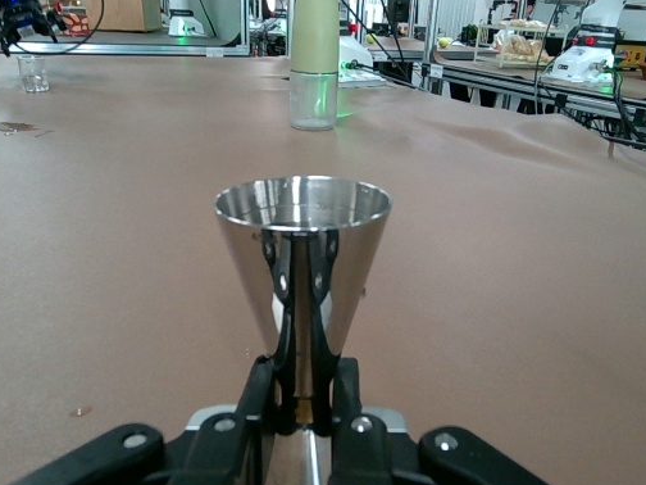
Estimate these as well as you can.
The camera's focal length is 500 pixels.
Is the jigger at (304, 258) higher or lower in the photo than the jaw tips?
higher

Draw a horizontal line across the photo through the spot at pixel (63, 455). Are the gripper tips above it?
yes

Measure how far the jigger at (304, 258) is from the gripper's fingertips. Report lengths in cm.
6.4

